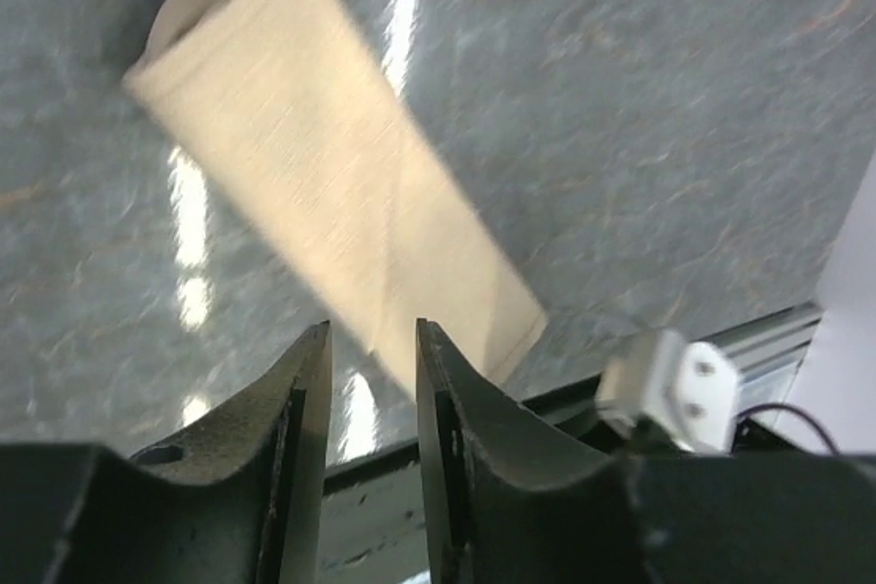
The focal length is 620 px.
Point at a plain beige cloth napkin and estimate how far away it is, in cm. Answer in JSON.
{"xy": [260, 73], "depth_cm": 22.8}
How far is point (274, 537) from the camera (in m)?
0.077
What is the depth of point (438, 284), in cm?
32.8
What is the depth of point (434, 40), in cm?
29.1
